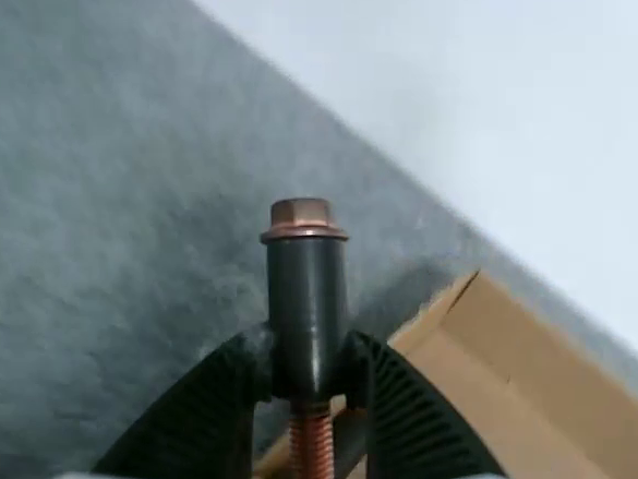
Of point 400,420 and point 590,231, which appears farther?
point 590,231

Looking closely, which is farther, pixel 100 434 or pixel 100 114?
pixel 100 114

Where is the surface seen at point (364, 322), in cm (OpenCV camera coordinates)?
(2.6, 4.8, 28.2)

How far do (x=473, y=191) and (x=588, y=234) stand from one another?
0.076 metres

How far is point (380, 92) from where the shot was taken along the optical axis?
354 millimetres

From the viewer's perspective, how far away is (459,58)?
0.302m

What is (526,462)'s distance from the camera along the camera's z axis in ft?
0.803

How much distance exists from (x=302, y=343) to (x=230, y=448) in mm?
30

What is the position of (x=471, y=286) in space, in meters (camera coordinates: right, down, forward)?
(0.080, 0.025, 0.255)

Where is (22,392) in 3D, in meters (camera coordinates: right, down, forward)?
(-0.129, 0.066, 0.218)

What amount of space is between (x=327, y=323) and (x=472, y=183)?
0.249m

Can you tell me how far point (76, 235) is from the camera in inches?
11.05

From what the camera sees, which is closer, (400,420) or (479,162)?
(400,420)

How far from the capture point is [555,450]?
0.250 m

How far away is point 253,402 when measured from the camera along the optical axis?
0.107m

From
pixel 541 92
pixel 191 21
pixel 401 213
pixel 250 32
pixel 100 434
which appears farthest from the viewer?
pixel 191 21

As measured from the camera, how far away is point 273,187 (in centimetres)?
34.3

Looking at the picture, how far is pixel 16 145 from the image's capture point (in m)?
0.316

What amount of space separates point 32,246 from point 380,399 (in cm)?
23.9

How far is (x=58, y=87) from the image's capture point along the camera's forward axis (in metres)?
0.363

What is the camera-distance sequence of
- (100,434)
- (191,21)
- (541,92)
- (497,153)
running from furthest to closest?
(191,21), (497,153), (541,92), (100,434)

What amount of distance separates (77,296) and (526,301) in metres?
0.268
